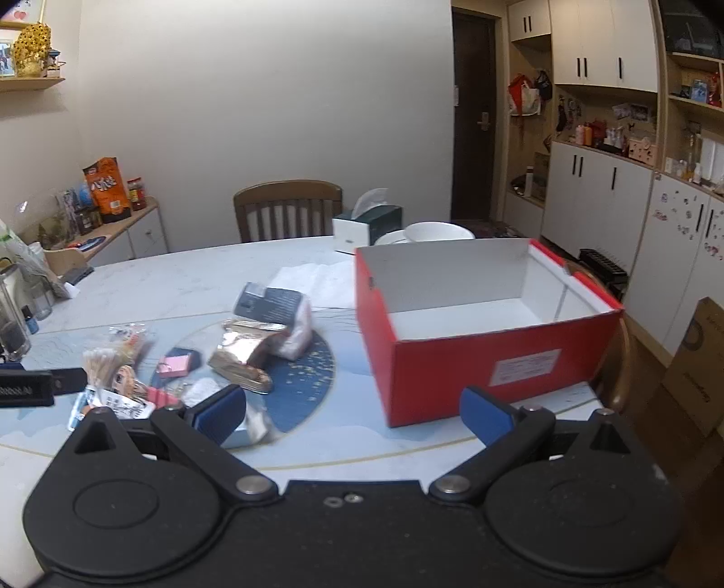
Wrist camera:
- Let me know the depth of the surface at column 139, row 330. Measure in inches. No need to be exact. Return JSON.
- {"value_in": 16}
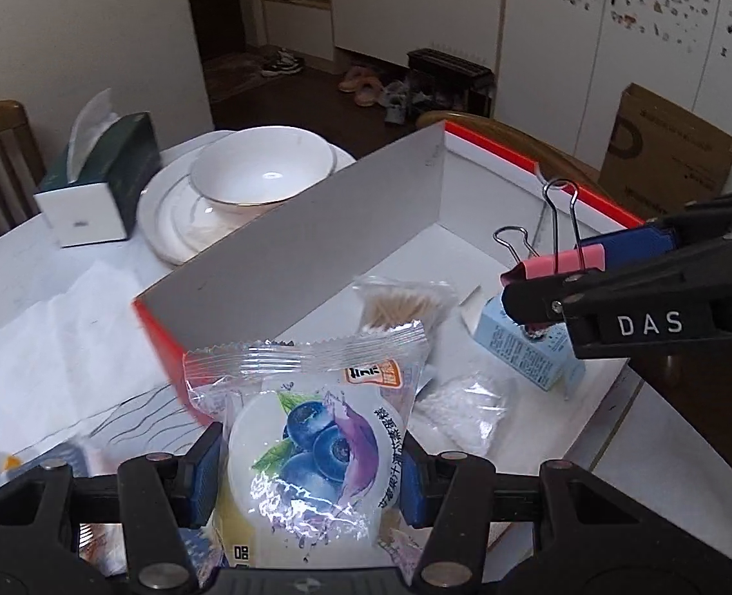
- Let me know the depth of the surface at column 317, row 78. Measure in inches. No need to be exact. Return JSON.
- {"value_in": 99}
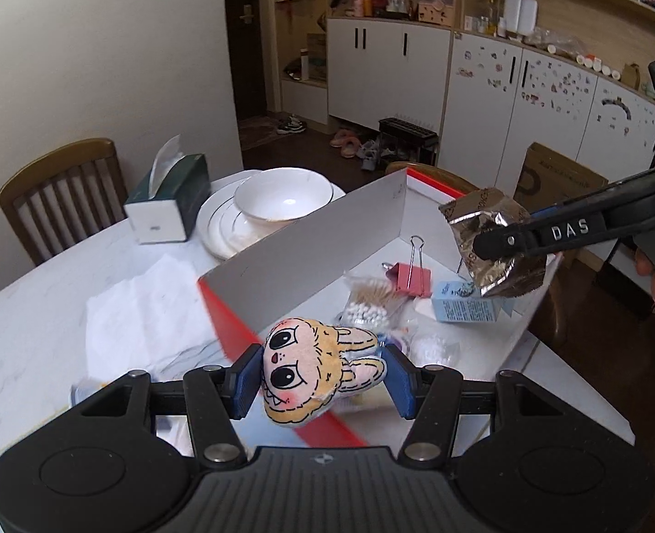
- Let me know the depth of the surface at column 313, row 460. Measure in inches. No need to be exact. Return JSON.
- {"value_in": 2}
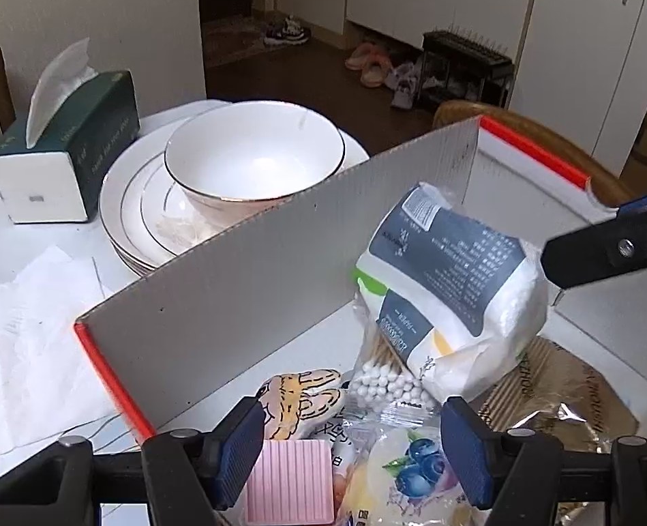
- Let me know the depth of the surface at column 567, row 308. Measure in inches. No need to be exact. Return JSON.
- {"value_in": 13}
